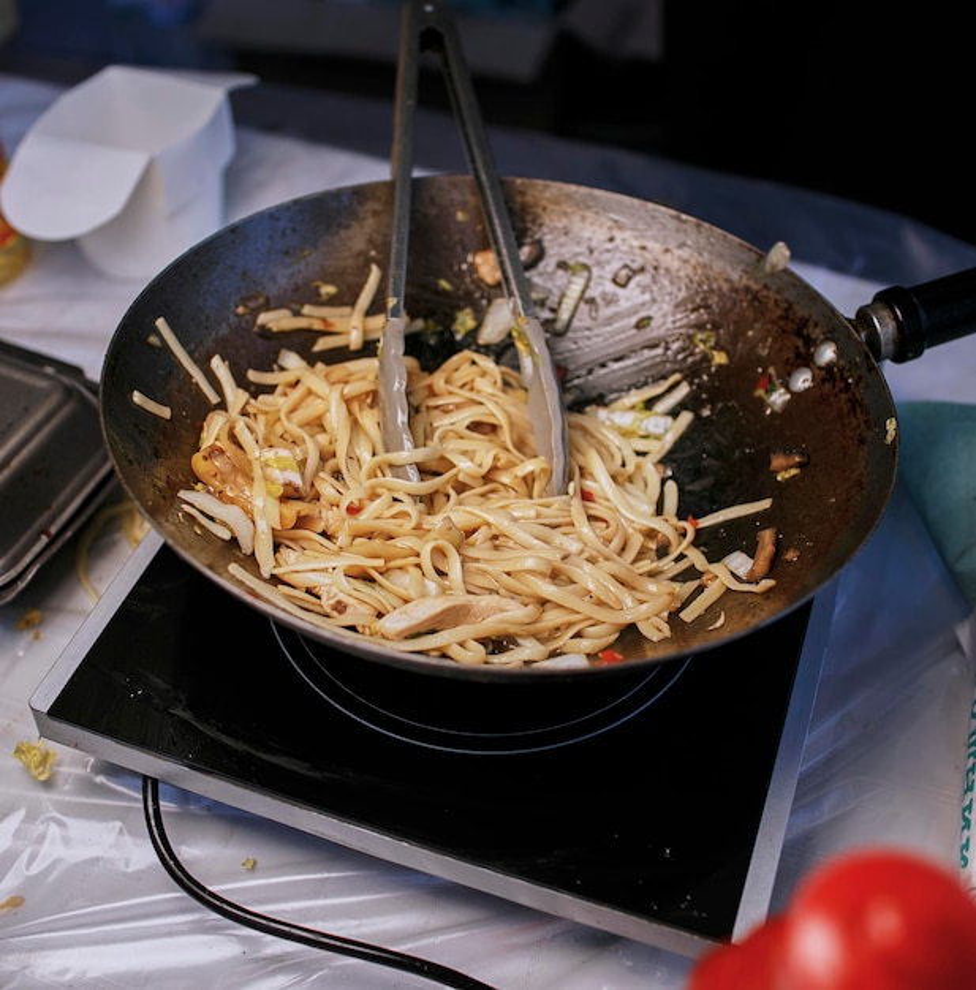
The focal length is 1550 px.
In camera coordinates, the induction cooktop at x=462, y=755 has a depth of 23 in.
